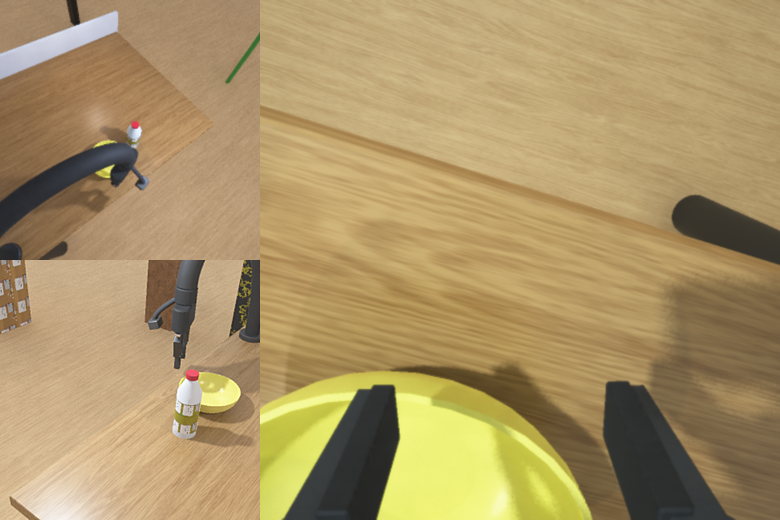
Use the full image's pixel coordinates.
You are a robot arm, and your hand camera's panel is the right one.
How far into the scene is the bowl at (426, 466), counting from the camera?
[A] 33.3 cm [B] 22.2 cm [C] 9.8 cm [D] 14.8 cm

B

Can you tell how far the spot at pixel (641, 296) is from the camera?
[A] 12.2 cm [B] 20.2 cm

B

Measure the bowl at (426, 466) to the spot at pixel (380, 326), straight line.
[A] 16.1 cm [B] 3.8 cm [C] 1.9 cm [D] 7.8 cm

D

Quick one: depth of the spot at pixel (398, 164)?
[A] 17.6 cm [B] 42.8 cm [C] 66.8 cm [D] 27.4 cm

A

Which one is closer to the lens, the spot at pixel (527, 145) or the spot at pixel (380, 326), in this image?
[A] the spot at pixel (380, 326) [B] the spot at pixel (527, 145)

A

